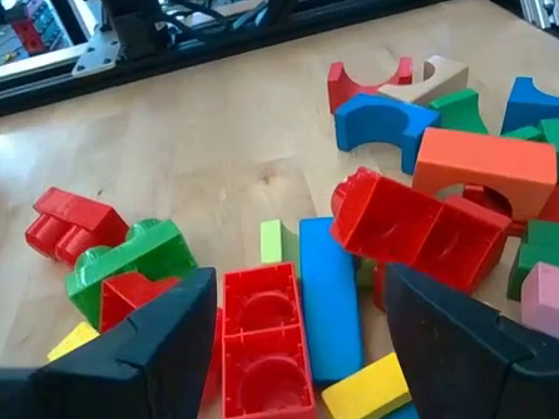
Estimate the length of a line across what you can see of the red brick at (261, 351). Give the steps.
Physical size: about 3.1 cm
Edge pixels: (222, 356), (304, 347)
Size in the image = sqrt((304 - 222)^2 + (356 - 347)^2) = 82 px
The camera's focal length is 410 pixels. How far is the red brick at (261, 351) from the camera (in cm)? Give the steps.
Depth = focal length * physical size / size in the image = 410 * 3.1 / 82 = 15.5 cm
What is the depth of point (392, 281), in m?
0.101
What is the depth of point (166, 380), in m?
0.068
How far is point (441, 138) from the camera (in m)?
0.206
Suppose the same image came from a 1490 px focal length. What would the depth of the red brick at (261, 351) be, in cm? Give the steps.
Depth = focal length * physical size / size in the image = 1490 * 3.1 / 82 = 56.3 cm
